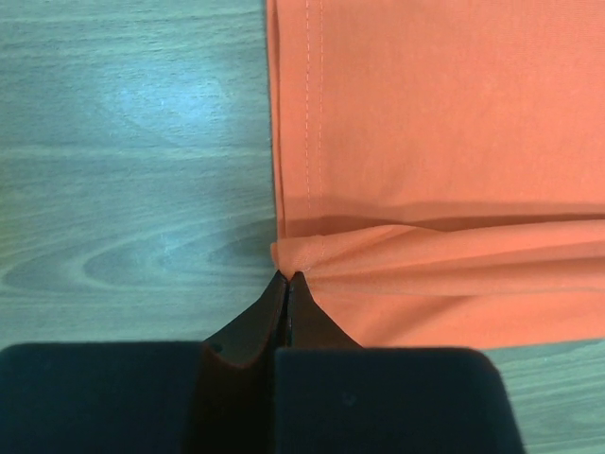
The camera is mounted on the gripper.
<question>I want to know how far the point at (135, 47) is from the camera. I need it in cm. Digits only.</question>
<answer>14.1</answer>
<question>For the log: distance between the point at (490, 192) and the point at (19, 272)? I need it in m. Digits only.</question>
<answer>0.224</answer>
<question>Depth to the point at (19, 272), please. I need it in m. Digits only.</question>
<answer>0.168</answer>
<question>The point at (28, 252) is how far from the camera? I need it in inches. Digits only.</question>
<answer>6.5</answer>
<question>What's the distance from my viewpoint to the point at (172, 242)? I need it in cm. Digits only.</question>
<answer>17.1</answer>
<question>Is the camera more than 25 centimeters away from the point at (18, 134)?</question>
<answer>no</answer>
